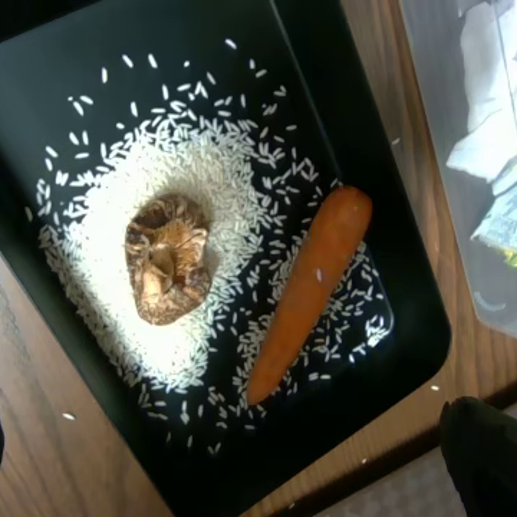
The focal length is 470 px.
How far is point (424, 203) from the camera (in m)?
0.301
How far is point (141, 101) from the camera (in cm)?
23.2
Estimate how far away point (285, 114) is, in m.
0.257
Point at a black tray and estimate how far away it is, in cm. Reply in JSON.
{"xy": [295, 33], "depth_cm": 24.6}
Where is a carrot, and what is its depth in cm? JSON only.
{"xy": [332, 239], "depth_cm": 25.2}
